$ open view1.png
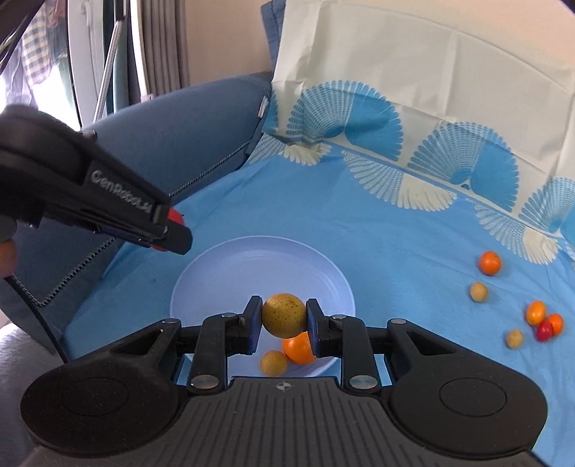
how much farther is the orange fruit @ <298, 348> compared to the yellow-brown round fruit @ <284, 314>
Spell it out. eleven centimetres
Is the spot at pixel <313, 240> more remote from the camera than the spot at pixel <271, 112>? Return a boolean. false
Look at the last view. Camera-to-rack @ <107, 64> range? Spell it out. forty-eight centimetres
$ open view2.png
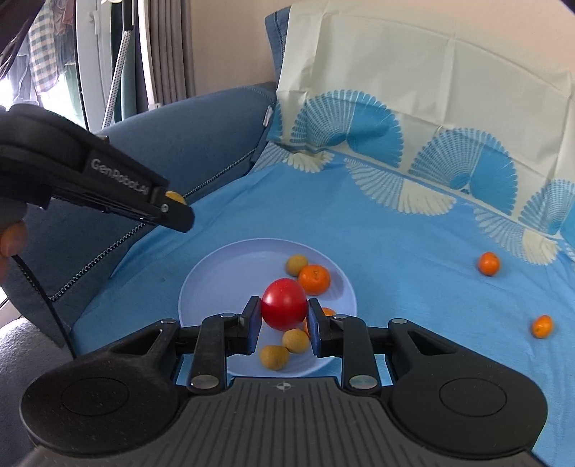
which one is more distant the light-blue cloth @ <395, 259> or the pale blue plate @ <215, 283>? the light-blue cloth
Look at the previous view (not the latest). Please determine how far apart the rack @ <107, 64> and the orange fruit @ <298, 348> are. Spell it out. seventy-nine centimetres
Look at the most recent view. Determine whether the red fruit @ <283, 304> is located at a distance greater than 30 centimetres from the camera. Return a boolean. false
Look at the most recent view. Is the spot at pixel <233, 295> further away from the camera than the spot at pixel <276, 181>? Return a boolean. false
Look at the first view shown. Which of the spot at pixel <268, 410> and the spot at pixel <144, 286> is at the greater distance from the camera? the spot at pixel <144, 286>
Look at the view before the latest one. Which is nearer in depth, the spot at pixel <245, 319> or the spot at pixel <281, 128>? the spot at pixel <245, 319>
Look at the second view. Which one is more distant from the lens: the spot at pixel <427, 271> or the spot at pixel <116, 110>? the spot at pixel <116, 110>
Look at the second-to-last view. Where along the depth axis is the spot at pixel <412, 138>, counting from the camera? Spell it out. forty-eight centimetres
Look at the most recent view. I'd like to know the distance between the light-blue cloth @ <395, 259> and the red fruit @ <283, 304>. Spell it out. twenty-nine centimetres
